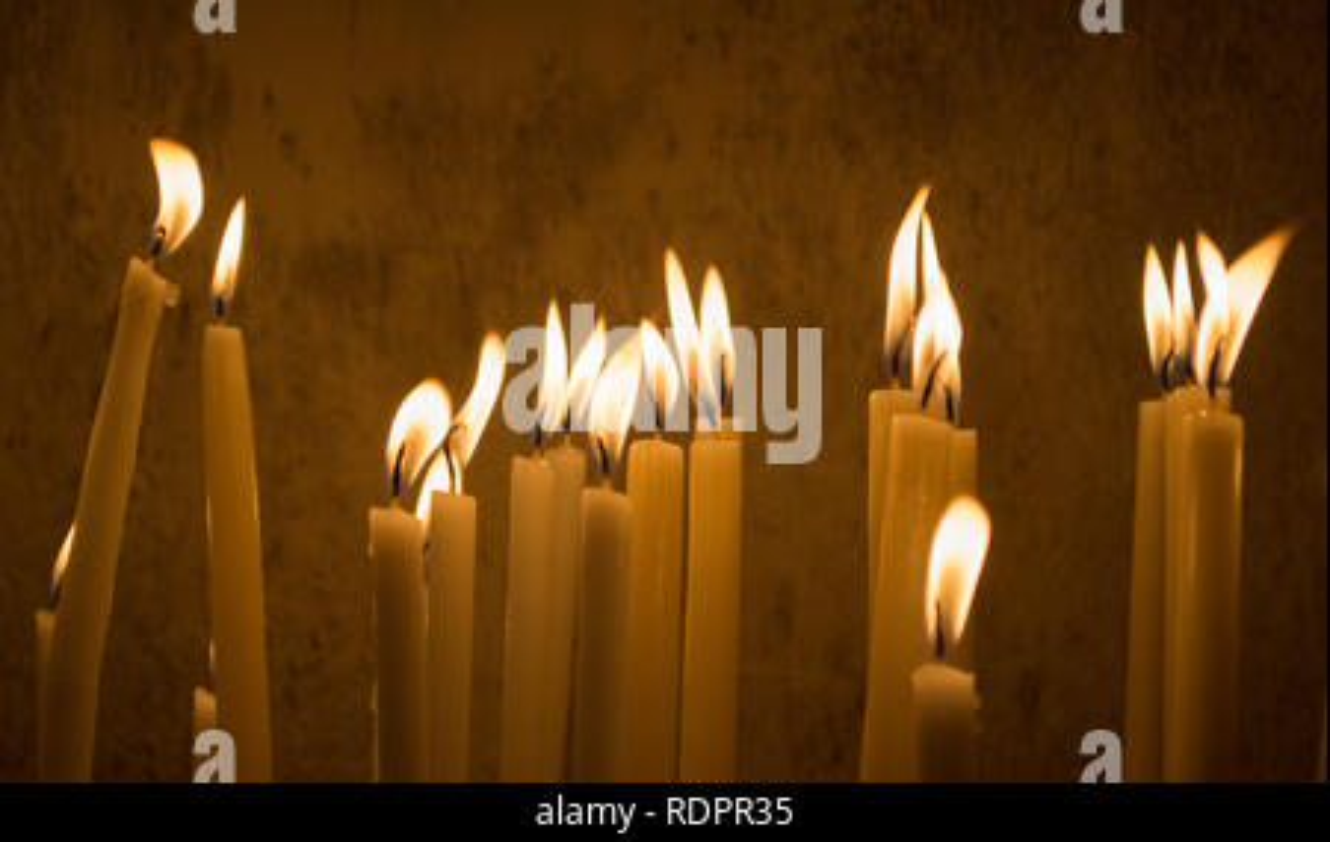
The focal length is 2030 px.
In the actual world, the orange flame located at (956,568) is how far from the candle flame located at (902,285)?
Around 14.4 centimeters.
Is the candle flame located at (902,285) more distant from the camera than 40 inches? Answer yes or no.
No
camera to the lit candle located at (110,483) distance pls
Its depth is about 48.4 centimeters.
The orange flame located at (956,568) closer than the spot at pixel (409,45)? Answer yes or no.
Yes
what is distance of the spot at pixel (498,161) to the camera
I'd estimate 74.7 centimeters.
